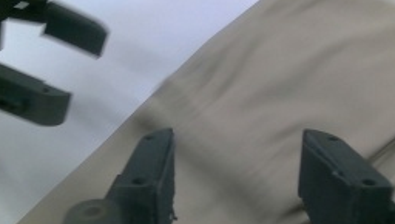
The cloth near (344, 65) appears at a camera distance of 255 mm.
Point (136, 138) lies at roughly 243 mm from the camera.
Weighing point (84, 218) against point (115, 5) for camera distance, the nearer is point (84, 218).
